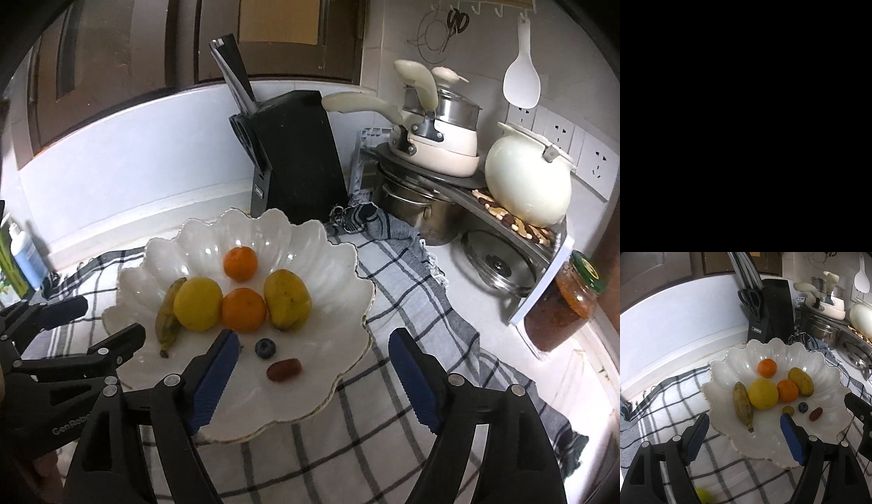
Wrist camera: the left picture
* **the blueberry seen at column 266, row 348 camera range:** 22.4 cm.
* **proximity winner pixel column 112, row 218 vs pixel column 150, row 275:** Pixel column 150, row 275.
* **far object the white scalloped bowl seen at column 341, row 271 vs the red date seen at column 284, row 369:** The white scalloped bowl.
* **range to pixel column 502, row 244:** 36.2 cm.
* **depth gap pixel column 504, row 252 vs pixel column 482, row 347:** 10.5 cm.
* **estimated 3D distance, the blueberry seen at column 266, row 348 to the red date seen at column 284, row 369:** 3.0 cm.
